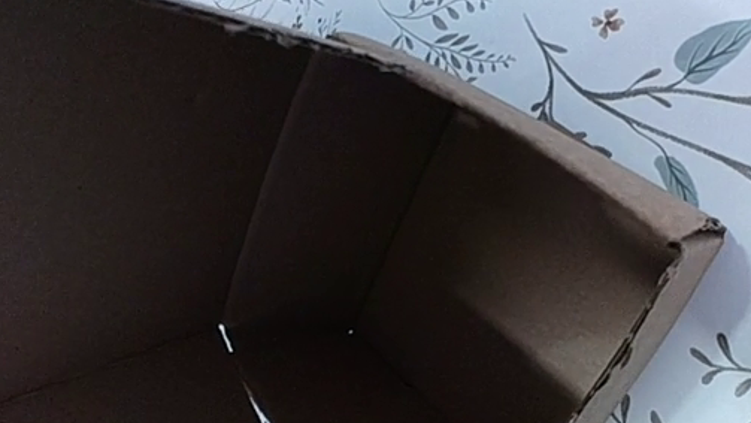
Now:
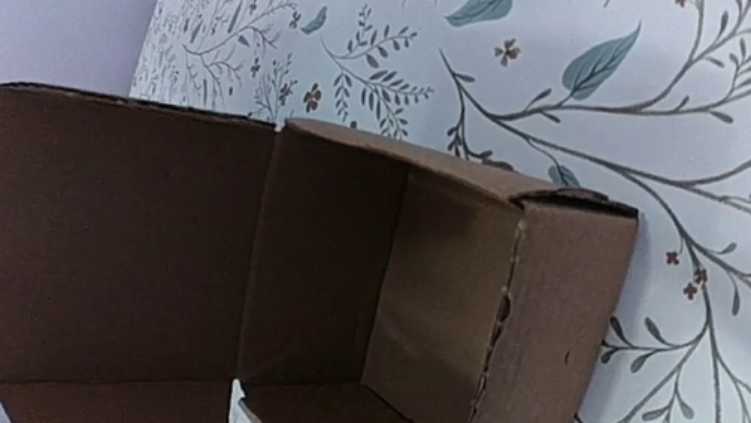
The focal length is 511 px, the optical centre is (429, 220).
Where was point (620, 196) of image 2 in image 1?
[739, 197]
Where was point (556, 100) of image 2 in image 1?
[666, 82]
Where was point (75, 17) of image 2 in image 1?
out of view
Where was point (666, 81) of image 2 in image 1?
out of view
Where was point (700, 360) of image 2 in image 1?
out of view
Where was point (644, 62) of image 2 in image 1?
out of view
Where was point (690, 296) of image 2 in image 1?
out of view
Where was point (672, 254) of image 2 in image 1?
out of view
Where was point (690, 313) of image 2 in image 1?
out of view
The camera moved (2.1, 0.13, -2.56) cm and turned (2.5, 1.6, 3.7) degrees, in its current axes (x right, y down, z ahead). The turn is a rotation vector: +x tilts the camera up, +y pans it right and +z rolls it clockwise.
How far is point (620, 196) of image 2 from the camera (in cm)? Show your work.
Match in image 1: (739, 197)
Lens distortion: too large to triangulate
Depth ≈ 14.6 cm
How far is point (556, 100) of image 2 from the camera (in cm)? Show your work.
Match in image 1: (666, 82)
Lens distortion: too large to triangulate
Depth ≈ 16.5 cm
